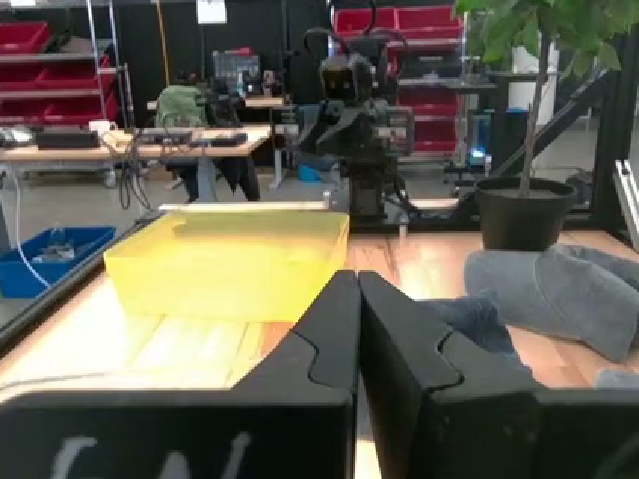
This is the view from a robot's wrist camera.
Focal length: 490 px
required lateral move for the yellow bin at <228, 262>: Left.
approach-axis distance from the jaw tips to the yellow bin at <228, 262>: 15 in.
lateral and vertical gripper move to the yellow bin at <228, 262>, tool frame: Left by 4 in and down by 7 in.
